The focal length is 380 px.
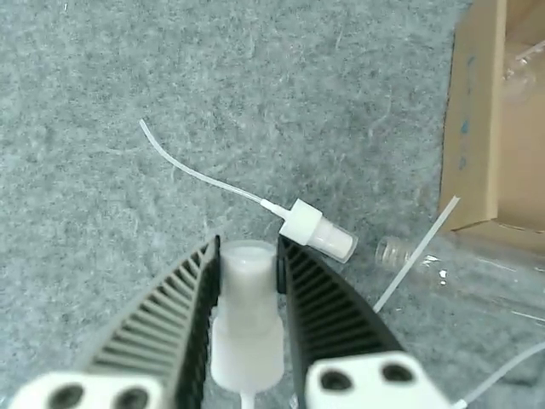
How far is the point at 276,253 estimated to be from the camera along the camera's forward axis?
0.432 feet

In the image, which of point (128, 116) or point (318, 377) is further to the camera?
point (128, 116)

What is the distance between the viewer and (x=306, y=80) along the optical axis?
243 mm

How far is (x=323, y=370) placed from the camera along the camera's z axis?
0.08 m

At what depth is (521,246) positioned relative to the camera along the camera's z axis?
0.710 feet

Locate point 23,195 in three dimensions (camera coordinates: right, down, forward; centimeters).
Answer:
(-14.3, -0.7, 22.1)

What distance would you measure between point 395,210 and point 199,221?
0.12m

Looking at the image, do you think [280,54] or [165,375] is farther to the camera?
[280,54]

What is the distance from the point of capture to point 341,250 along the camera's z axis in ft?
0.71

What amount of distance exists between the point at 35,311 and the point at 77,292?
0.02 meters

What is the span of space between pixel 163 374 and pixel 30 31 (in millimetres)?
259

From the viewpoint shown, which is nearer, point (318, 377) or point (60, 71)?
point (318, 377)

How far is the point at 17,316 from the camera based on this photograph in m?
0.21

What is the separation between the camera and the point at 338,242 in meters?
0.21

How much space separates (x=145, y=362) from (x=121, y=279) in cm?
14.2

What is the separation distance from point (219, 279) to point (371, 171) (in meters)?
0.14

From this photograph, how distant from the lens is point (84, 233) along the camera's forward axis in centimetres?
21.7

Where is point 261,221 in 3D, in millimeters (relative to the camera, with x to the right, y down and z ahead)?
(-6, 8, 222)

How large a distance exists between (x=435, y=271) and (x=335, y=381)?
0.16 m

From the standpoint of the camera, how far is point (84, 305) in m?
0.21

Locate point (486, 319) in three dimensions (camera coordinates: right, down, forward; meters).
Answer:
(0.119, 0.063, 0.214)
